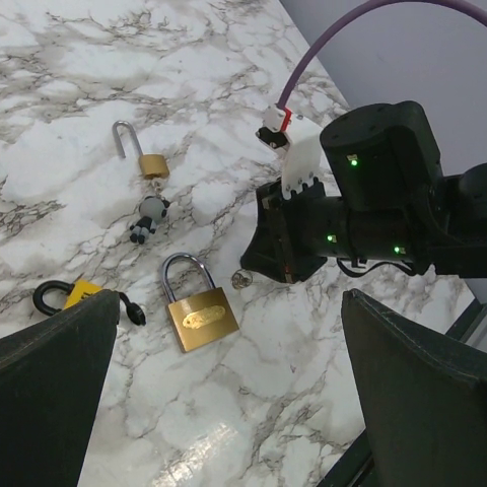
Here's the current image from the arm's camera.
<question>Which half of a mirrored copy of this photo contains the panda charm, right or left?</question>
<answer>right</answer>
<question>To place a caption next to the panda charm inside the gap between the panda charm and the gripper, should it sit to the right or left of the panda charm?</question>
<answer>right</answer>
